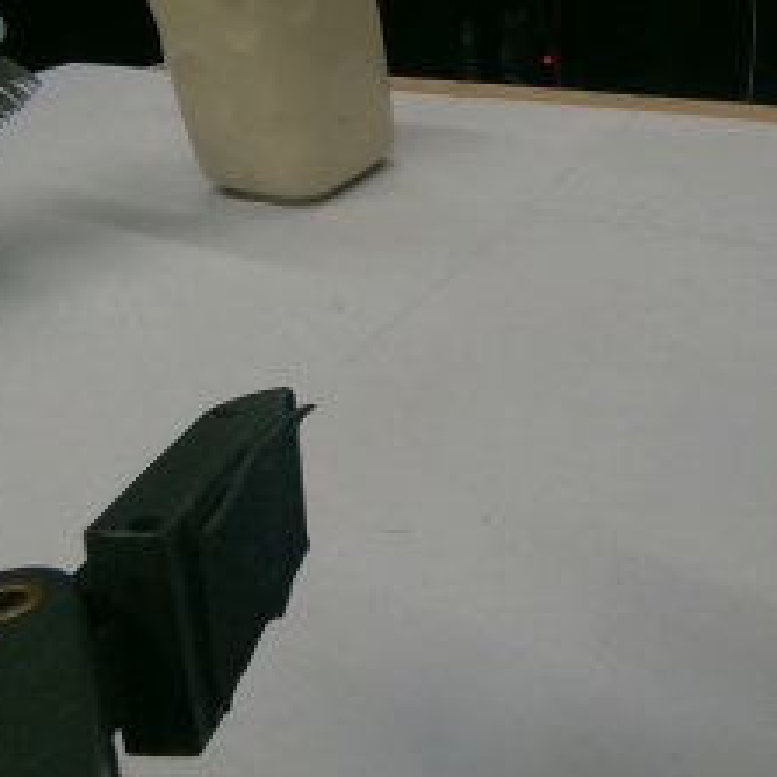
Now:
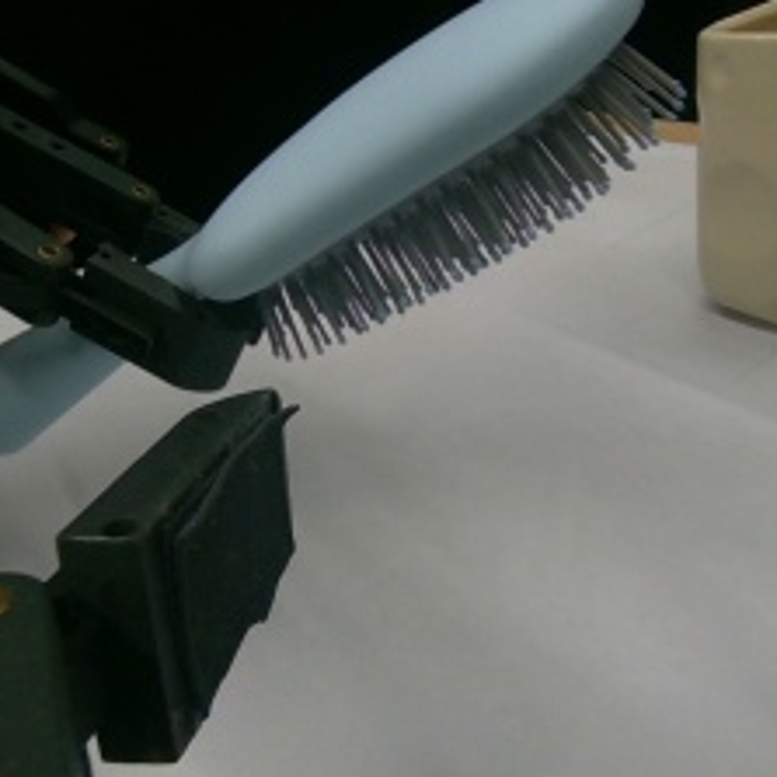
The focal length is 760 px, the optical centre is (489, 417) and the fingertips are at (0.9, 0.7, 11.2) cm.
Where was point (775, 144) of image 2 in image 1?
[204, 34]
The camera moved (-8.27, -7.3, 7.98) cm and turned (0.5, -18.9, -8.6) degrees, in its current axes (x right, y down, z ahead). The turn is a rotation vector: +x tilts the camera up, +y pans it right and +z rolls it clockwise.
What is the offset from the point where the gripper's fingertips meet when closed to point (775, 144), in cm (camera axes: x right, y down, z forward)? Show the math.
In image 1: (204, 34)
Lens distortion: small
Corrected for the turn = (204, 34) rotated by (-0.5, 18.9, 8.6) degrees = (522, 44)
Shift in x = 522 - 775 = -253 px
Pixels from centre = 522 - 489 = 33 px
Depth = (focal length * move right - pixels from centre * move ahead) / shift = (760 * (-8.27) - 33 * 7.98) / (-253) = (-6285.2 - 263.34) / (-253) = -6548.54 / (-253) = 25.9 cm
Right of the camera = (x - centre x) * depth / focal length = (775 - 489) * 25.9 / 760 = 9.7 cm
Down from the camera = (y - centre y) * depth / focal length = (144 - 417) * 25.9 / 760 = -9.3 cm
From the fingertips = (right, down, depth) - fingertips = (9.7, -9.3, 25.9) - (0.9, 0.7, 11.2) = (8.8, -10.0, 14.7) cm
Would closing now pinch that exact spot? no
